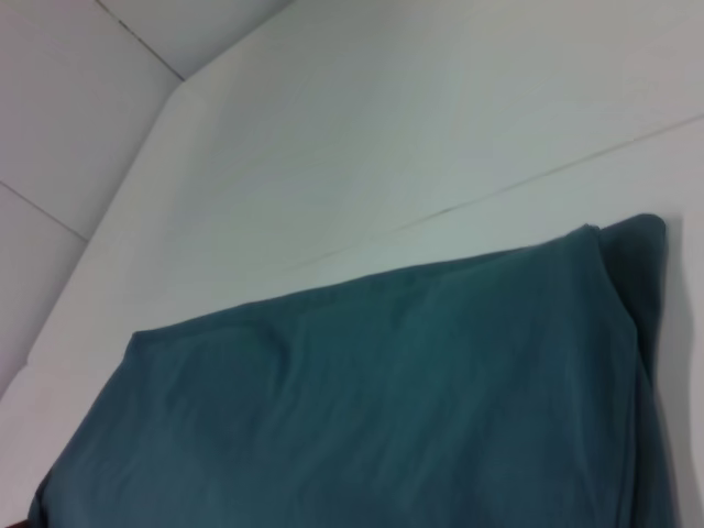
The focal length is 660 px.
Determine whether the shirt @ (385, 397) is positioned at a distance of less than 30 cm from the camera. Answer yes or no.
no
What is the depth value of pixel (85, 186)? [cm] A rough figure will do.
106
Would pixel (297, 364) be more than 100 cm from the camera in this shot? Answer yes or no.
no
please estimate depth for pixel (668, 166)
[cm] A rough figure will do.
37
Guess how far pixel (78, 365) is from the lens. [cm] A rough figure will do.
77
